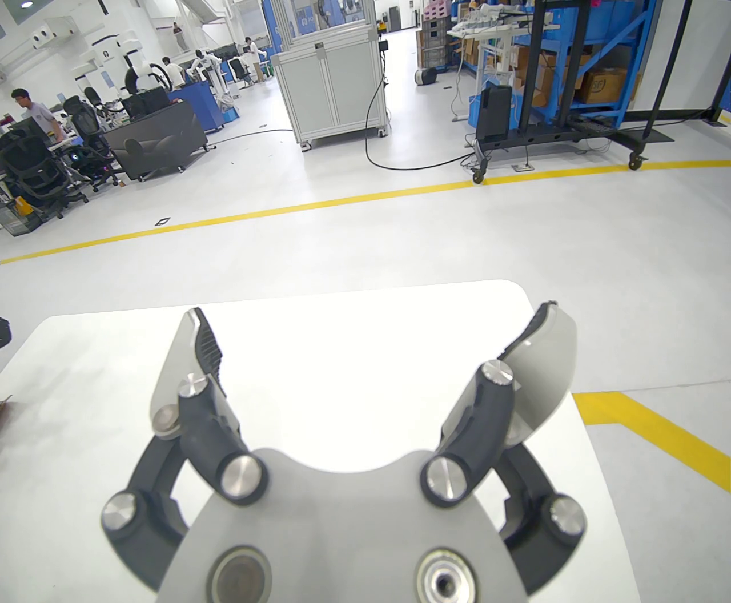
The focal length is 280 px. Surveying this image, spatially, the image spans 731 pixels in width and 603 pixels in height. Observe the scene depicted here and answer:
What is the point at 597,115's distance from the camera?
1913 mm

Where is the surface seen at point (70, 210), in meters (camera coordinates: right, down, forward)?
(-3.582, -1.001, 3.236)

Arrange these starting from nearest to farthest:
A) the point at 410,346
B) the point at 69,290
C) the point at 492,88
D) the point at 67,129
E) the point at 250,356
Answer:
the point at 410,346 → the point at 250,356 → the point at 492,88 → the point at 69,290 → the point at 67,129

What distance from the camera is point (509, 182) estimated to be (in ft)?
5.687

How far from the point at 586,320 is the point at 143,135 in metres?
3.781

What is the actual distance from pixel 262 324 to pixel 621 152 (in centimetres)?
260.4

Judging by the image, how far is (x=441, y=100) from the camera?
3383 millimetres

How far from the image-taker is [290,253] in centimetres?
165.6

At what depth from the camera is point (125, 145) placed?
263.9 centimetres

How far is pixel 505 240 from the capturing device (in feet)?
4.474

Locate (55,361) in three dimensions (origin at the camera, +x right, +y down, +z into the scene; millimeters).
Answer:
(-573, 139, 487)

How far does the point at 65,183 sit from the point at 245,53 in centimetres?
427.2

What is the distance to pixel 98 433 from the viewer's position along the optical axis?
37.5 cm

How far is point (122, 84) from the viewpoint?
2792mm

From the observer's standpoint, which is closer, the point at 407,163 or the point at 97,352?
the point at 97,352

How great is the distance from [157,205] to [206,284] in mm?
1718

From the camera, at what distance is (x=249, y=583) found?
44 millimetres

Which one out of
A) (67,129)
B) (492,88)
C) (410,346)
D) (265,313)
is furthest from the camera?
(67,129)

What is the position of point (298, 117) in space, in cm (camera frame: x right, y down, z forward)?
(-52.4, -160.9, 250.3)

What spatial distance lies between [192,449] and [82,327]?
71.4cm

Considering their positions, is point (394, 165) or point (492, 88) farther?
point (394, 165)

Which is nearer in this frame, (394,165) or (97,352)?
(97,352)

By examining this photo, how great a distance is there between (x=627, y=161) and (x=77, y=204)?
223.44 inches
